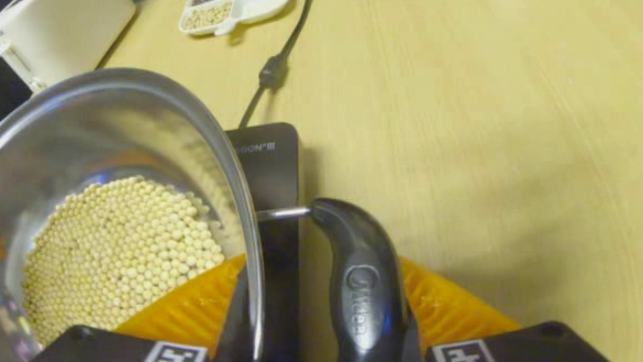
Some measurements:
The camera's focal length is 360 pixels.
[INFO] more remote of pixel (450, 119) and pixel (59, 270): Pixel (450, 119).
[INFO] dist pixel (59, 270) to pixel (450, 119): 32.0 cm.
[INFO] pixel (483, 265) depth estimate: 20.6 cm.
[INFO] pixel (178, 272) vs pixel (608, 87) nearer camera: Pixel (178, 272).
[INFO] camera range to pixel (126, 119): 19.2 cm.
